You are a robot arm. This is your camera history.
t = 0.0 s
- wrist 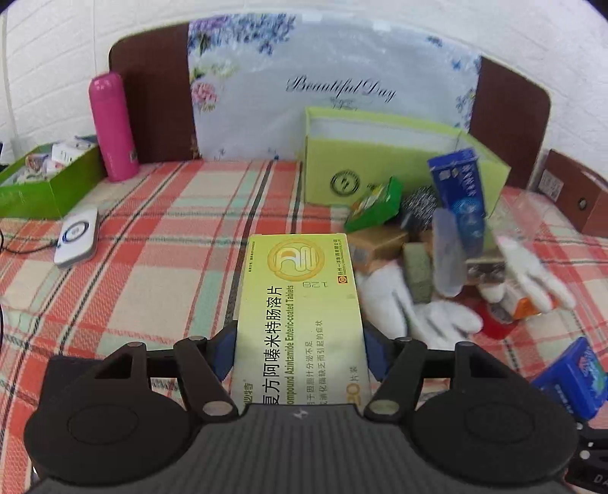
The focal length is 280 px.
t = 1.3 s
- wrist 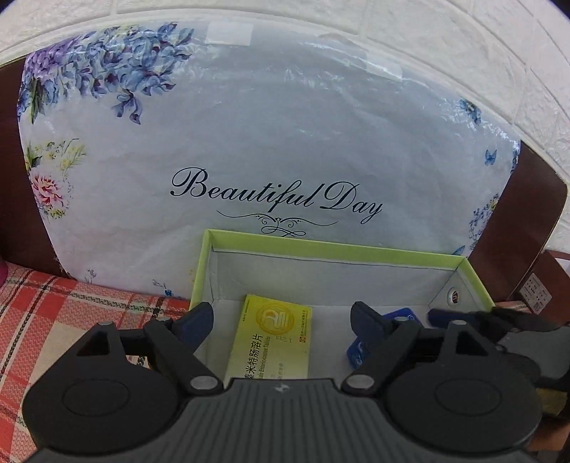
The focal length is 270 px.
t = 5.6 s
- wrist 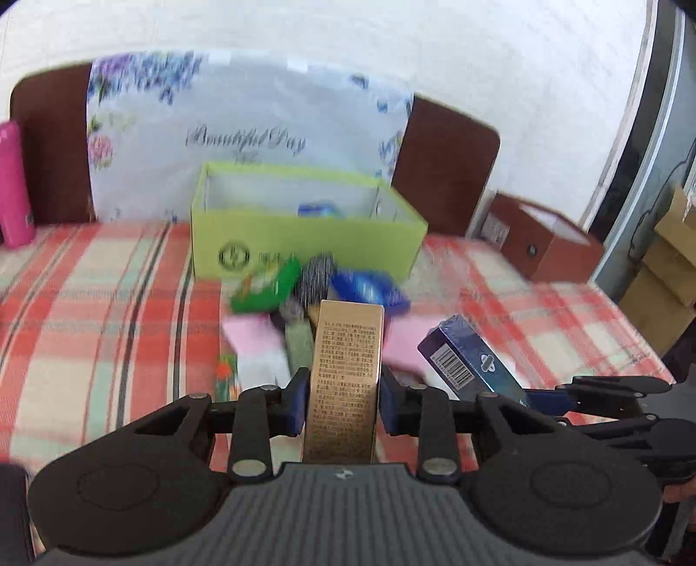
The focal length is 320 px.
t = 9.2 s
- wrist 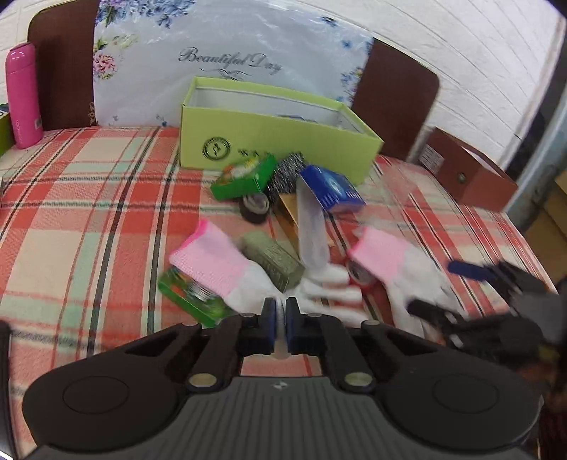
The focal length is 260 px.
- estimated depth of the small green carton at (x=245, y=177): 10.6 inches
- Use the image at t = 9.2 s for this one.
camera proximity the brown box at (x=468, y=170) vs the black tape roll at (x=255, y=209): the black tape roll
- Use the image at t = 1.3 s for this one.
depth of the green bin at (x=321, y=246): 8.8 inches
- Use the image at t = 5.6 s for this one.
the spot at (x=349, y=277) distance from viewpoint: 12.5 inches
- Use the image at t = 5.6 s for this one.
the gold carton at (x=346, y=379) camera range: 5.1 inches
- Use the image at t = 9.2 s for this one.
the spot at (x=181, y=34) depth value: 11.7 inches
